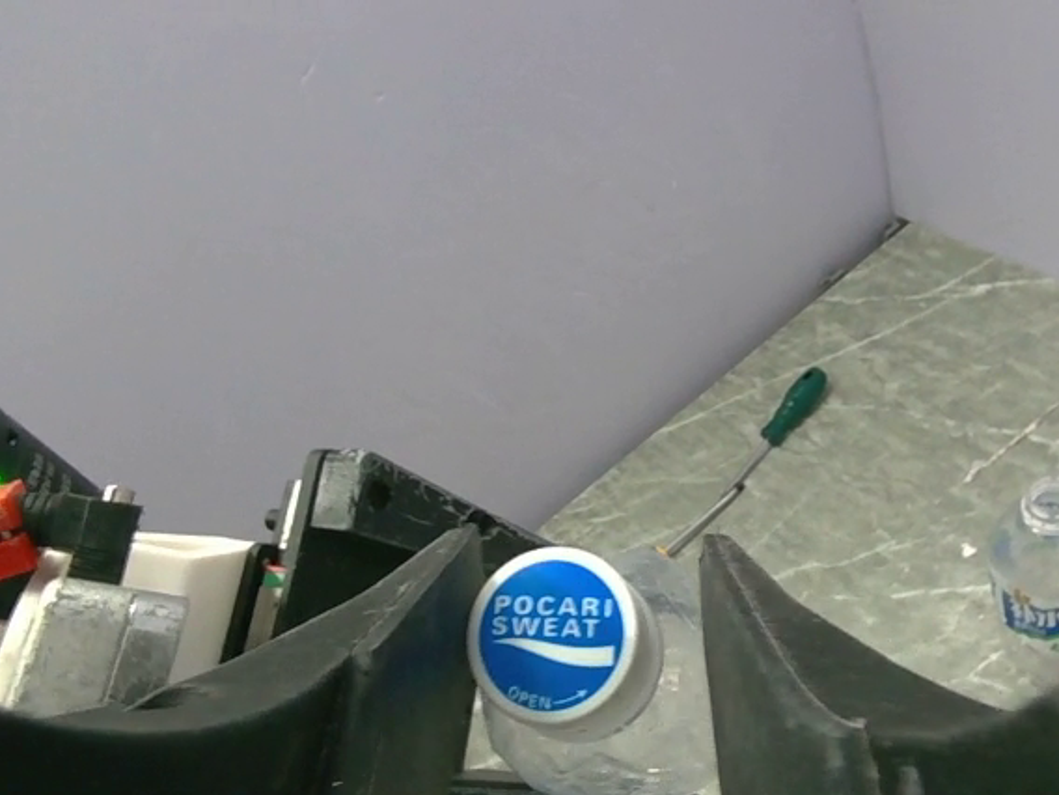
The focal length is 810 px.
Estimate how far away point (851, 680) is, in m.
0.078
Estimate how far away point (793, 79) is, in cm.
76.3
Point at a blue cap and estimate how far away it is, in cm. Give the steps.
Position in the image: (562, 633)
Edge pixels: (478, 600), (655, 684)
Size in pixels = √((655 - 478)² + (684 - 600)²) = 196 px
Physical size ≈ 3.3 cm
Depth = focal length × physical size / size in pixels = 810 × 3.3 / 196 = 13.6 cm
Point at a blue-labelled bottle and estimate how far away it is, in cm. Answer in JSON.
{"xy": [1056, 545], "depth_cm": 42.9}
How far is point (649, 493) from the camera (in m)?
0.806
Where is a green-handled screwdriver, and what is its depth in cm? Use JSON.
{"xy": [804, 396], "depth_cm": 77.1}
